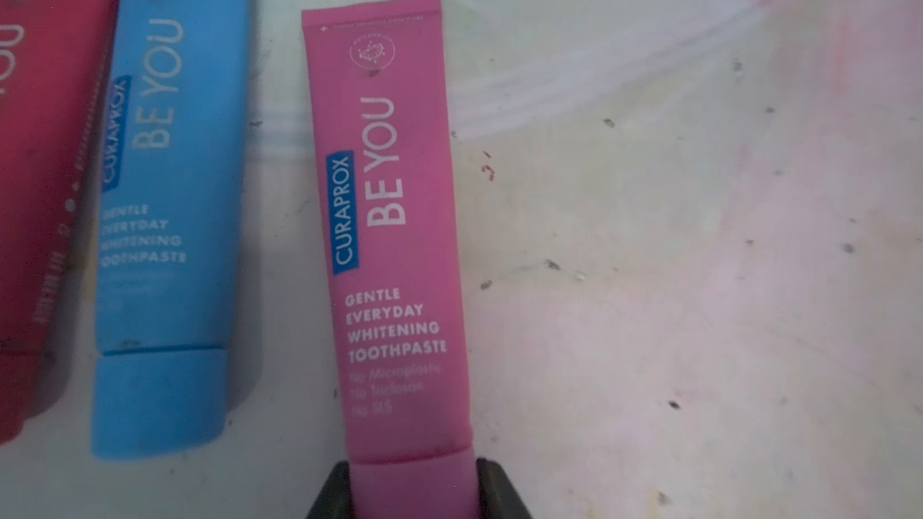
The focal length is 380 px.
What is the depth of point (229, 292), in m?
0.107
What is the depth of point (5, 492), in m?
0.108
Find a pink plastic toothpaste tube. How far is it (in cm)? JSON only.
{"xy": [377, 43], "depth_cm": 10.5}
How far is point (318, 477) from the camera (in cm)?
10.9
